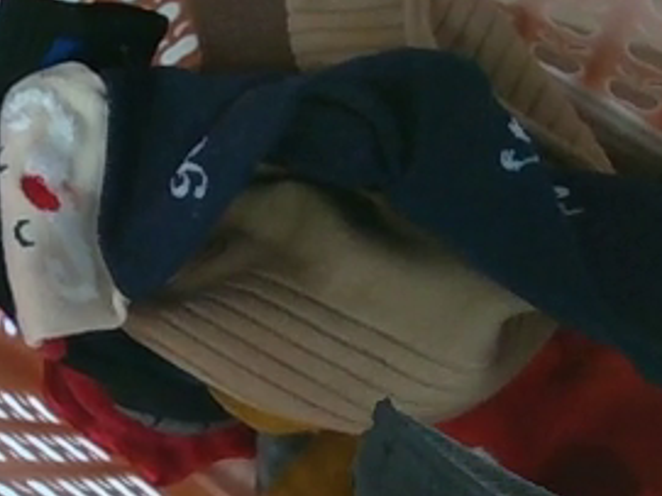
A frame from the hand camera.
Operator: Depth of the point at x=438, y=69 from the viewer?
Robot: Around 23.6 cm
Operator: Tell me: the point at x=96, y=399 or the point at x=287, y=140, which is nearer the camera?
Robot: The point at x=287, y=140
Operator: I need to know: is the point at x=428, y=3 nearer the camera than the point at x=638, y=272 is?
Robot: Nope
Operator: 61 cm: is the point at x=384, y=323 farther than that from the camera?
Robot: Nope
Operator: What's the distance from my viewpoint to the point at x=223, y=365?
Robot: Around 27.1 cm
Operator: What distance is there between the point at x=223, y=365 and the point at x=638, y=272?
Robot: Around 9.8 cm
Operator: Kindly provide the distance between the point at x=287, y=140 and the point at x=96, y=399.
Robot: Around 12.1 cm
